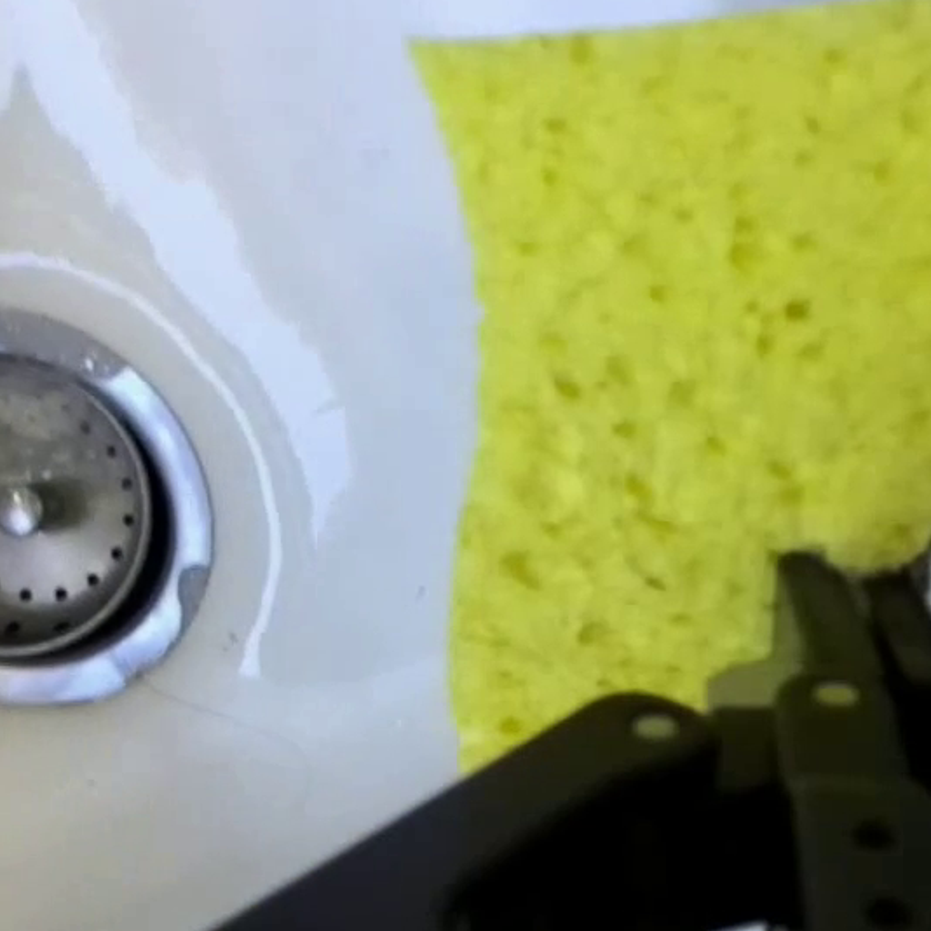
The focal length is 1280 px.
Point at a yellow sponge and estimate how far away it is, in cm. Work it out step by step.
Position in the image: (736, 279)
Opposite edges: (721, 19), (757, 658)
Apparent span = sqrt((757 - 721)^2 + (658 - 19)^2) = 640 px
True span: about 8.8 cm
Depth = focal length * true span / apparent span = 1280 * 8.8 / 640 = 17.6 cm
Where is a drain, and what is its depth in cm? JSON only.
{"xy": [6, 508], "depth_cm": 35.0}
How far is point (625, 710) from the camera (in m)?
0.121
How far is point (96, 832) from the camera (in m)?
0.367
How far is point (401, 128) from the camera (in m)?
0.315
